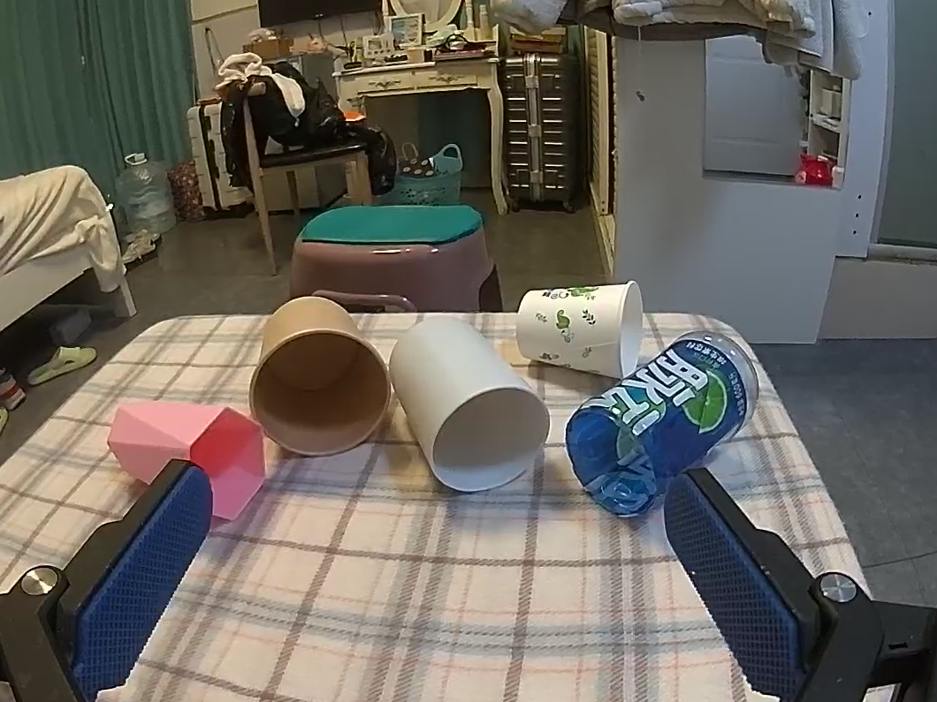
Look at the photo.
Q: Turning the picture 90 degrees anticlockwise into portrait, which half would hold the brown paper cup located at [320, 388], the top or bottom?
A: bottom
Q: Measured horizontally, which side edge of the photo is a longer distance from the brown paper cup located at [320, 388]: left or right?
A: right
